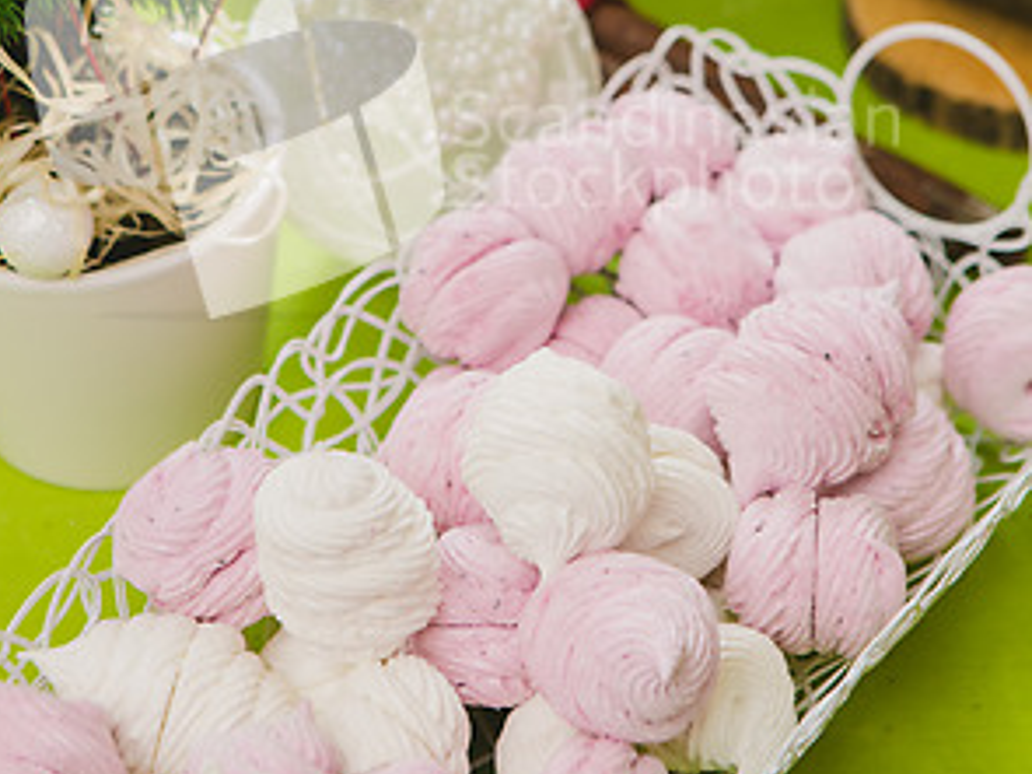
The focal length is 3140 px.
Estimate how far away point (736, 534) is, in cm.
84.5
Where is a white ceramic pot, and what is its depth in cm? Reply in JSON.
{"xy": [99, 348], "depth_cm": 92.4}
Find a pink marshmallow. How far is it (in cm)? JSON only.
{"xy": [813, 390], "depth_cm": 84.7}
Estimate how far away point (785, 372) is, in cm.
85.1
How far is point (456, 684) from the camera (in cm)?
82.7
